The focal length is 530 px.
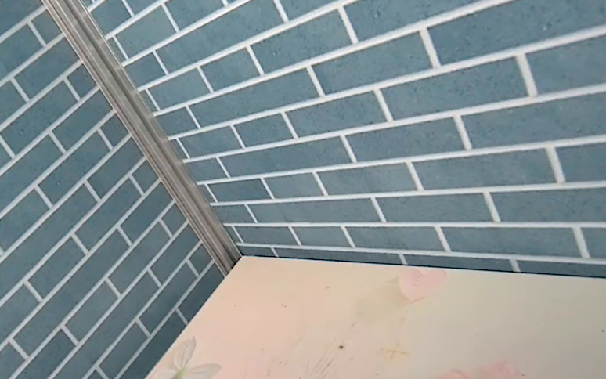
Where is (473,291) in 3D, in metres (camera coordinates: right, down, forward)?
(0.162, 0.100, 0.594)

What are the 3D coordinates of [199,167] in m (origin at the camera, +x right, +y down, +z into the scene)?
(-0.159, -0.028, 0.794)

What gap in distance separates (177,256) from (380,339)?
36.9cm

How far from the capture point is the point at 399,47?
51.4 centimetres

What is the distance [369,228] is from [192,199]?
0.291 metres

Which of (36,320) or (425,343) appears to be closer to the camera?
(425,343)

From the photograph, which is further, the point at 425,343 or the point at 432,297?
the point at 432,297

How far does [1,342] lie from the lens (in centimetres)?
60.8

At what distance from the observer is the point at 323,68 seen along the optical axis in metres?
0.569

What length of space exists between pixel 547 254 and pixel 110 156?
543 mm

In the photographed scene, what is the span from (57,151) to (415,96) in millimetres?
460

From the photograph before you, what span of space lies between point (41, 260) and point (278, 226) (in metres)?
0.340

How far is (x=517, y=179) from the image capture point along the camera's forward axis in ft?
1.767

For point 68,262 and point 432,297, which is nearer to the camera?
point 432,297

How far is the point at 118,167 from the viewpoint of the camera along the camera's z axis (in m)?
0.757

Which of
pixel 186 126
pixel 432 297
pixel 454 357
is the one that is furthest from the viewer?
pixel 186 126

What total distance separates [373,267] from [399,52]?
0.265 m

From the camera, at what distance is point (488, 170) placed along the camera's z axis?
54.9cm

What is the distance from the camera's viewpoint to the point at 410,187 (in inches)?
23.90

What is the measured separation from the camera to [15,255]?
2.068ft

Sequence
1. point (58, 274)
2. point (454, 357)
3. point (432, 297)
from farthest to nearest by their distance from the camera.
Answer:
point (58, 274) → point (432, 297) → point (454, 357)

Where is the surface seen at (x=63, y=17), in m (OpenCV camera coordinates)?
(-0.328, -0.223, 0.692)

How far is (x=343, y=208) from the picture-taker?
68.4cm
